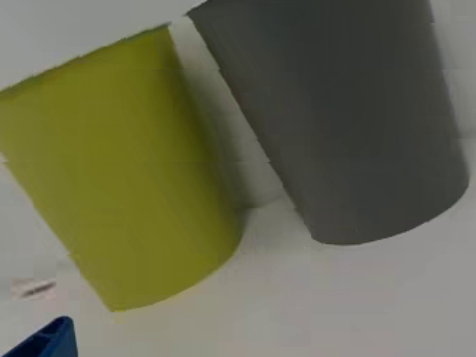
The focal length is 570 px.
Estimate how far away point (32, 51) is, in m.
0.630
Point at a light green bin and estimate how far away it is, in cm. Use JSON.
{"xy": [123, 177], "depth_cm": 48.8}
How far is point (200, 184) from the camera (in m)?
0.538
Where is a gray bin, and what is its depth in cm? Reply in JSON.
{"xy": [353, 88], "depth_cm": 42.2}
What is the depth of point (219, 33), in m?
0.431
